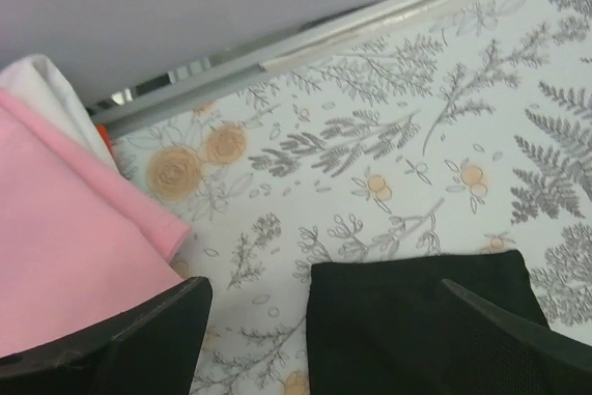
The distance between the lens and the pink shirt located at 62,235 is 197 mm.
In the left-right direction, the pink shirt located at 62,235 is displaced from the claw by 127 mm to the left.
